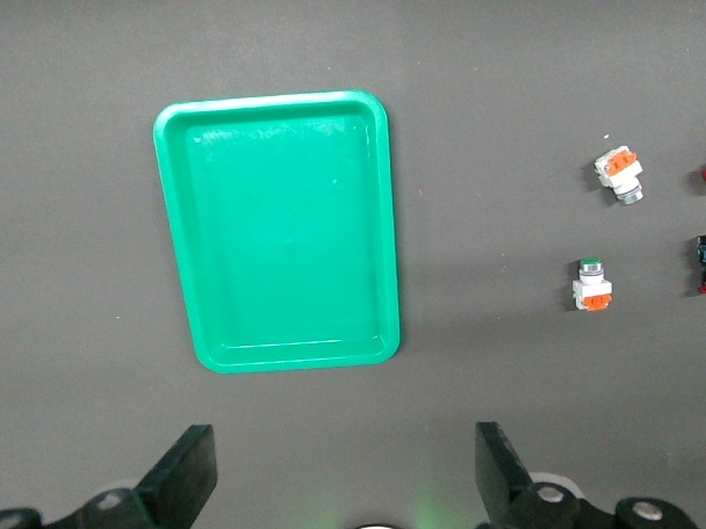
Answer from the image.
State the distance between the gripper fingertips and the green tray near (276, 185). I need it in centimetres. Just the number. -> 43.3
